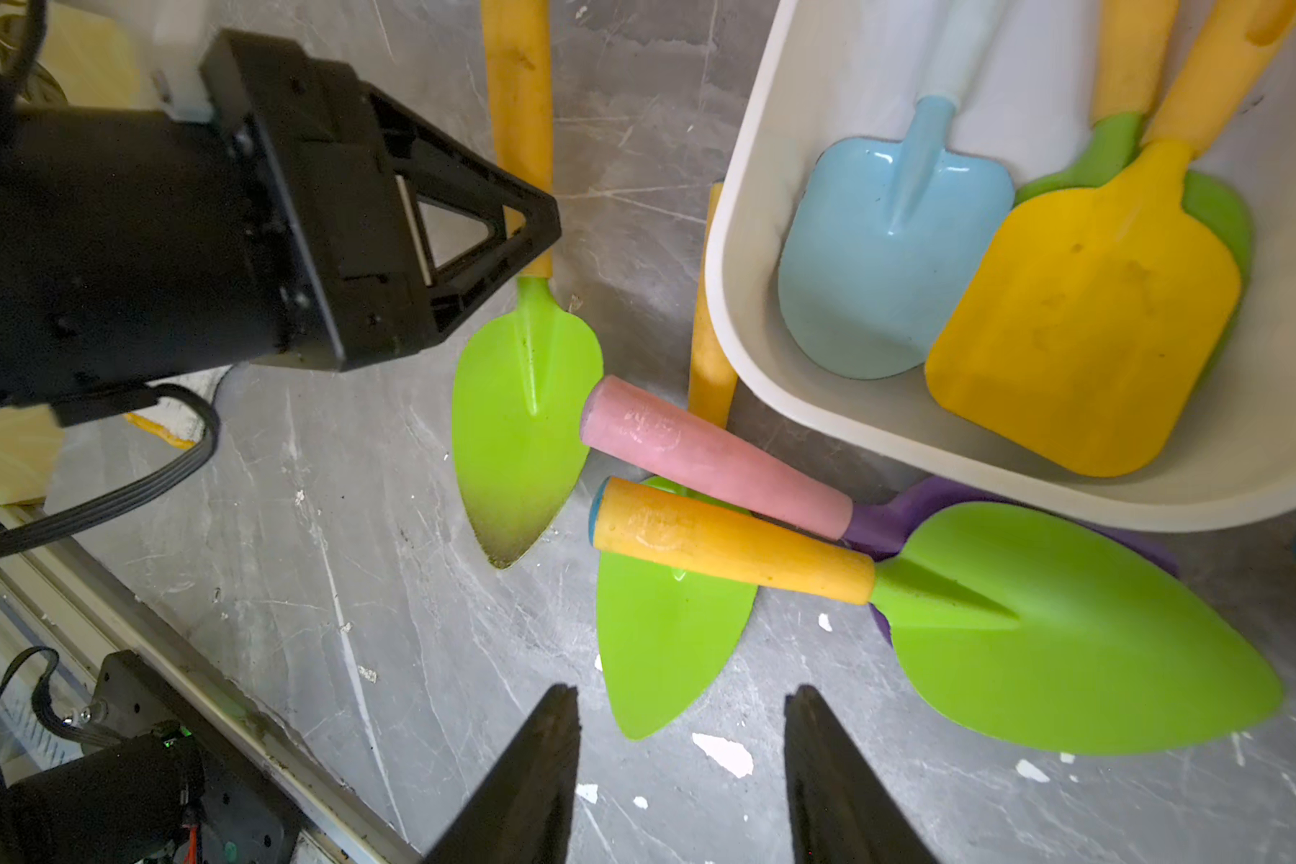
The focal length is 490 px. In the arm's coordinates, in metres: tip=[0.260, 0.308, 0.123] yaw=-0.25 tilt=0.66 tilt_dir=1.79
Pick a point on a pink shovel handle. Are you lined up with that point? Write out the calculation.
Pink shovel handle: at (636, 427)
Spot straight below the gripper: (758, 598)
Gap right in the picture ≈ -0.033 m
Gap up in the picture ≈ 0.061 m
Picture right, in the arm's axes = (cos(yaw), sin(yaw)) = (cos(-0.25), sin(-0.25)) = (0.969, -0.247)
Picture up, in the arm's axes = (-sin(yaw), cos(yaw)) = (0.247, 0.969)
Move = gap right * picture right + gap up * picture up = -0.033 * (0.969, -0.247) + 0.061 * (0.247, 0.969) = (-0.017, 0.067) m
Target = tip + move = (0.260, 0.308) + (-0.017, 0.067) = (0.243, 0.375) m
Distance to move = sqrt((-0.017)^2 + 0.067^2) = 0.069 m
Lined up (within 0.02 m)? 0.069 >= 0.02, so no
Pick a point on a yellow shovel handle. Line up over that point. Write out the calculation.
Yellow shovel handle: at (521, 64)
Spot straight below the gripper: (758, 598)
Gap right in the picture ≈ -0.075 m
Gap up in the picture ≈ 0.187 m
Picture right, in the arm's axes = (cos(yaw), sin(yaw)) = (cos(-0.25), sin(-0.25)) = (0.969, -0.247)
Picture up, in the arm's axes = (-sin(yaw), cos(yaw)) = (0.247, 0.969)
Move = gap right * picture right + gap up * picture up = -0.075 * (0.969, -0.247) + 0.187 * (0.247, 0.969) = (-0.026, 0.200) m
Target = tip + move = (0.260, 0.308) + (-0.026, 0.200) = (0.234, 0.508) m
Distance to move = sqrt((-0.026)^2 + 0.200^2) = 0.202 m
Lined up before the move (within 0.02 m)? 0.202 >= 0.02, so no
